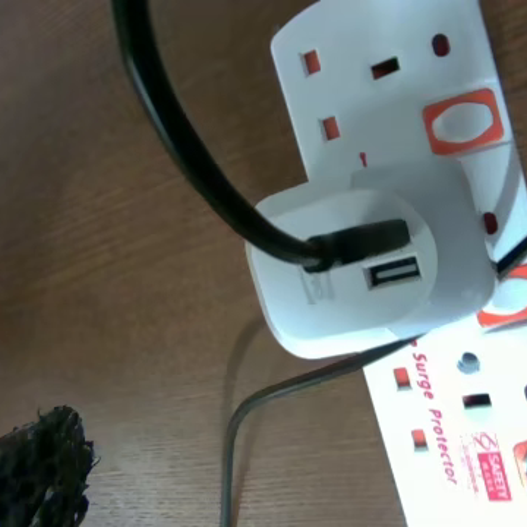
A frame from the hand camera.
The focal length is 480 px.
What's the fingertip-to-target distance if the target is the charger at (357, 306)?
~40 millimeters
